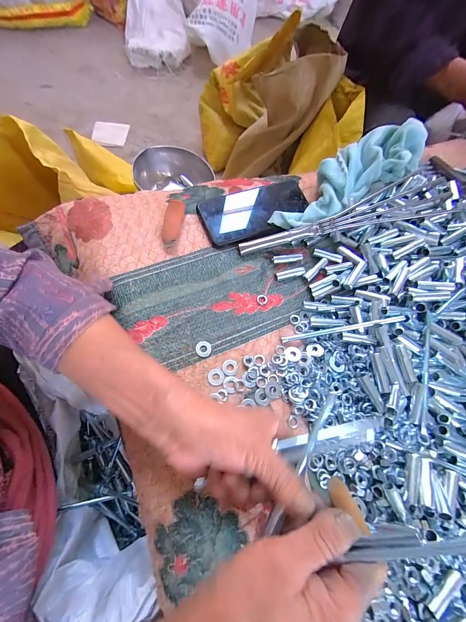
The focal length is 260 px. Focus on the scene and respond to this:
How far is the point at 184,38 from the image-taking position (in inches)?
46.11

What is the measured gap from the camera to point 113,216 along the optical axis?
0.363 meters

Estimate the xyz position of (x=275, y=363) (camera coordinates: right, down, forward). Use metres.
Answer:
(0.051, 0.063, 0.308)

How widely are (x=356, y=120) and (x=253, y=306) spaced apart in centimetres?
55.8

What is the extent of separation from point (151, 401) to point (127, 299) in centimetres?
15.3

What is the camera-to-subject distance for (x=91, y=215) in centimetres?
36.2

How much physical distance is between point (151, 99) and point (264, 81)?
815 millimetres

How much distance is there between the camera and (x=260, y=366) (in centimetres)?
30.7

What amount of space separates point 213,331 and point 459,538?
0.305m

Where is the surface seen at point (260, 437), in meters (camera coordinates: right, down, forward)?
(0.021, 0.099, 0.203)

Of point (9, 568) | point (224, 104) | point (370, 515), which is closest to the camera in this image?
point (9, 568)

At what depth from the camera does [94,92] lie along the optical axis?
1.087 m

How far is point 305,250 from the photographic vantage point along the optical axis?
1.241 ft

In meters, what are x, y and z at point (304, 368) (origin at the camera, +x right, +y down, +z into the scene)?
(0.085, 0.068, 0.307)

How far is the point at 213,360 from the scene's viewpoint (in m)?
0.305

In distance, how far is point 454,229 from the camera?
367 mm

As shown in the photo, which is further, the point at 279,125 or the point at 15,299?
the point at 279,125

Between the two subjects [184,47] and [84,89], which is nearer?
[84,89]

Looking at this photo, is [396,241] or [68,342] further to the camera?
[396,241]

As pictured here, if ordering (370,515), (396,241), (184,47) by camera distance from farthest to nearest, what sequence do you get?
(184,47) > (396,241) > (370,515)

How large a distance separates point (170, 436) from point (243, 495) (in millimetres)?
73

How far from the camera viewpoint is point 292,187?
0.400 meters
